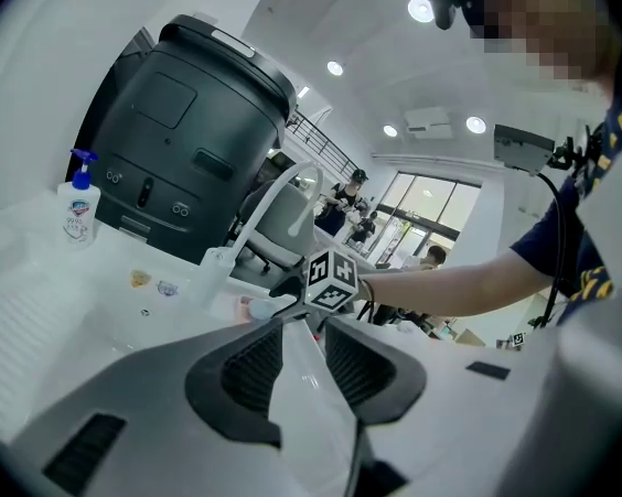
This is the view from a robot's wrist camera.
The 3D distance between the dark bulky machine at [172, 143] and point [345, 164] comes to 611cm.
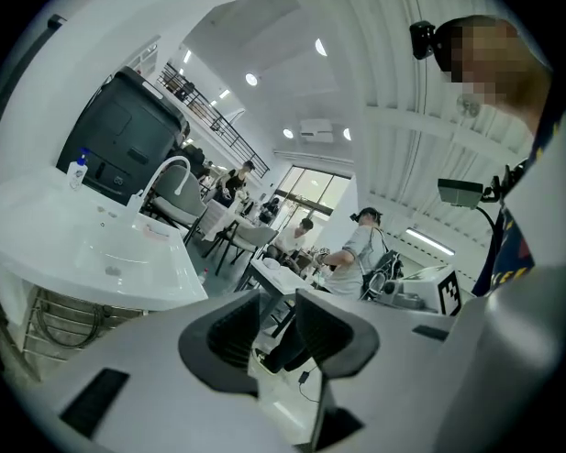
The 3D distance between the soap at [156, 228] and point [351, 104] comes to 205cm.
